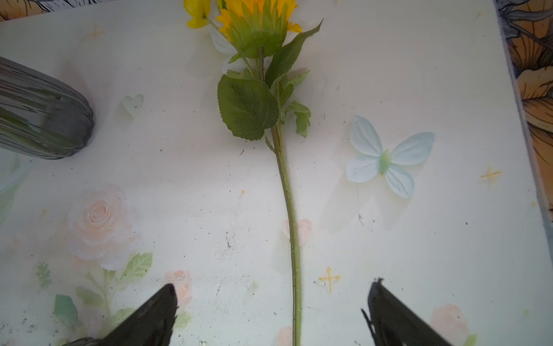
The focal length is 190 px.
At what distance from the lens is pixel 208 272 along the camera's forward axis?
25.4 centimetres

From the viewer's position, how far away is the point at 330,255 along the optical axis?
0.242m

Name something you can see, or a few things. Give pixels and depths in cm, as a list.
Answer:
- grey ribbed vase [44,113]: 23.8 cm

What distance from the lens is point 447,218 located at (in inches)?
9.19

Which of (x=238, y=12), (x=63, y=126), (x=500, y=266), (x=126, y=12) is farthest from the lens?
(x=126, y=12)

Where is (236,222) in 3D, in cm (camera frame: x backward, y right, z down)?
(-25.7, -4.6, 5.2)

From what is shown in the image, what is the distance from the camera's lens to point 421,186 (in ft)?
0.786

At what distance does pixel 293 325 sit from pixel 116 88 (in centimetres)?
39.8

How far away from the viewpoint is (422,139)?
0.245 m

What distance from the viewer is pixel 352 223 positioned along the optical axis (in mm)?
243

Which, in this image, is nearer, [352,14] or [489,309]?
[489,309]

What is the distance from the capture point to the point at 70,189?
0.932 feet

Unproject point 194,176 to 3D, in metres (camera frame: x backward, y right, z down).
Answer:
(-0.268, -0.106, -0.005)

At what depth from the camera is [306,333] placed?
0.236 metres

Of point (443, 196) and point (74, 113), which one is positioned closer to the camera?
point (443, 196)

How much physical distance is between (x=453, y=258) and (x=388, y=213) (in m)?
0.085

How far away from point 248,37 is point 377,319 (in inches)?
9.88

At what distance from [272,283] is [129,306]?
0.644ft
